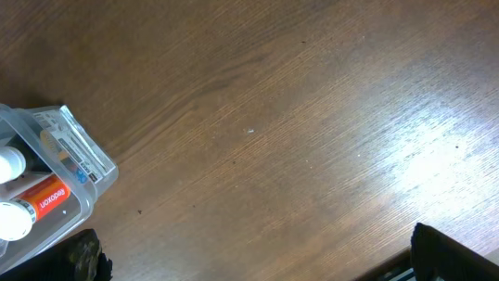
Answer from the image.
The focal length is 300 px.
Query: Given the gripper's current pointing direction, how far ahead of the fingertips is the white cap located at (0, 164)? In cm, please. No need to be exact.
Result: 15 cm
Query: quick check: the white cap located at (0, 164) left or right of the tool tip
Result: left
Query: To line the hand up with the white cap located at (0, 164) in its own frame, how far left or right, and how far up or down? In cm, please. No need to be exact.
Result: left by 21 cm, down by 6 cm
